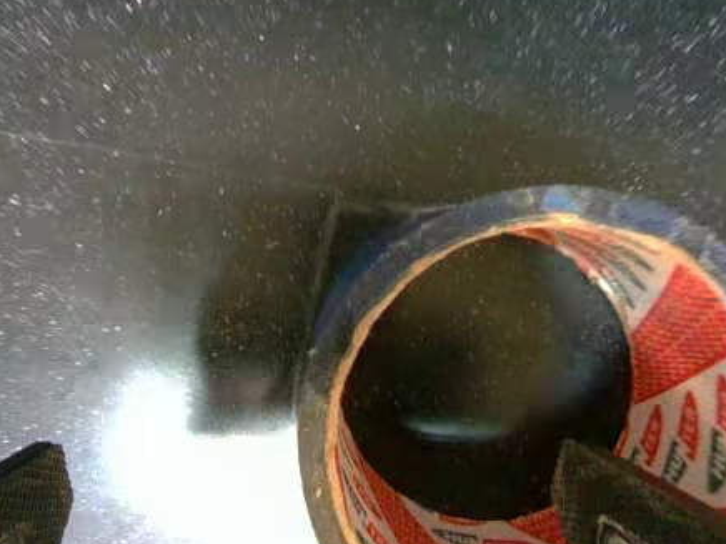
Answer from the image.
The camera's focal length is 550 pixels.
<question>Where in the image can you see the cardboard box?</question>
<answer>This image doesn't seem to have a cardboard box in it.</answer>
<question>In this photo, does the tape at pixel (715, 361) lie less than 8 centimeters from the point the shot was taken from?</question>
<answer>No.</answer>
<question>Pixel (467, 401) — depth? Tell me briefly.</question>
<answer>14.6 centimeters.</answer>
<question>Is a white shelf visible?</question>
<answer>No.</answer>
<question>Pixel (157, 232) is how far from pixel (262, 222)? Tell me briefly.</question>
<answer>2.9 centimeters or so.</answer>
